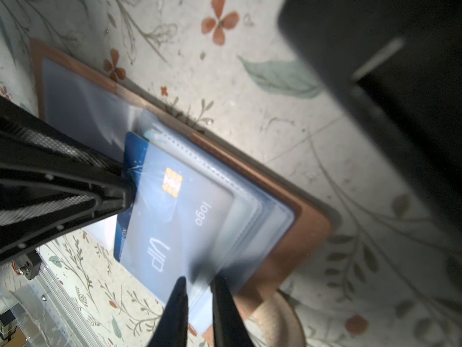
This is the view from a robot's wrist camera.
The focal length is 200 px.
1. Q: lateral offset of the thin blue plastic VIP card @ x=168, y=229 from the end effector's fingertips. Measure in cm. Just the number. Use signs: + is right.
-1.7
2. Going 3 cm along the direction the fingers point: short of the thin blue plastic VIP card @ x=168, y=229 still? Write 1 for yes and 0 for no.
0
